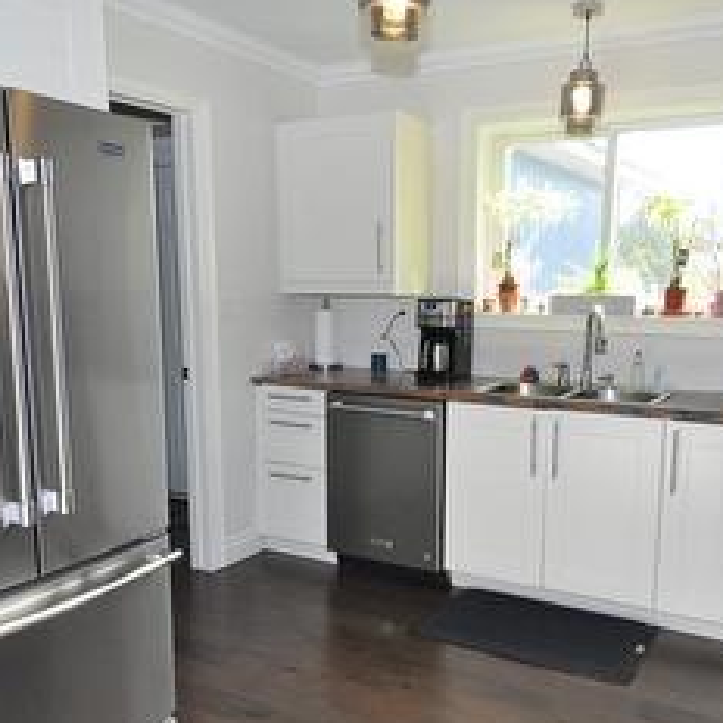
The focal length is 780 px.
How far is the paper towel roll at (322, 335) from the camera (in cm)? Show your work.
Endpoints: (321, 302), (325, 370)
True span ≈ 36.3 cm
Span in pixels = √((325 - 321)² + (370 - 302)²) = 68 px
Distance from the camera = focal length × true span / span in pixels = 780 × 36.3 / 68 = 416.4 cm
